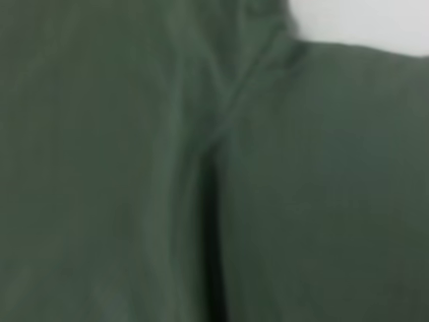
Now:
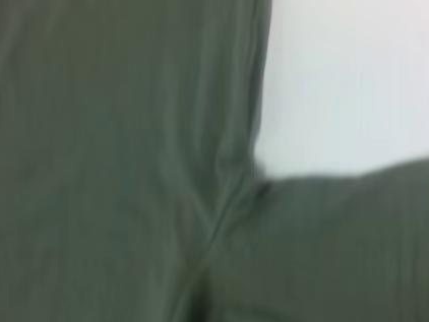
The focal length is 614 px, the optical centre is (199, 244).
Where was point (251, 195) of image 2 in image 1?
[282, 54]
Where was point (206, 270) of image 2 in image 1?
[229, 147]
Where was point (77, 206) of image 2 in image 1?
[74, 85]
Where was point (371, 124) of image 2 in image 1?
out of view
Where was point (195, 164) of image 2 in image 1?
[212, 20]
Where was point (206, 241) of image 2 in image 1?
[228, 112]
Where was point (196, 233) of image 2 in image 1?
[216, 104]
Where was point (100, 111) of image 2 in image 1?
out of view
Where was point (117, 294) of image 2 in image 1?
[124, 182]
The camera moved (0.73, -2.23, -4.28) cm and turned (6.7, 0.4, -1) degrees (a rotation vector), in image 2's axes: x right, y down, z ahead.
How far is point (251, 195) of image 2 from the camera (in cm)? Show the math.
In image 1: (282, 54)
Lens distortion: small
Without the rotation = (282, 54) rotated by (-6.7, -0.4, 1) degrees = (278, 132)
Shift in y = 132 - 195 = -63 px
Pixels from centre = 132 - 244 = -112 px
Depth = (focal length * move down - pixels from centre * move ahead) / shift = (614 * (-2.23) - (-112) * (-4.28)) / (-63) = (-1369.22 - 479.36) / (-63) = -1848.58 / (-63) = 29.3 cm
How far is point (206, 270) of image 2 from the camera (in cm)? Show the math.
In image 1: (229, 147)
Lens distortion: small
Without the rotation = (229, 147) rotated by (-6.7, -0.4, 1) degrees = (225, 220)
Shift in y = 220 - 270 = -50 px
Pixels from centre = 220 - 244 = -24 px
Depth = (focal length * move down - pixels from centre * move ahead) / shift = (614 * (-2.23) - (-24) * (-4.28)) / (-50) = (-1369.22 - 102.72) / (-50) = -1471.94 / (-50) = 29.4 cm
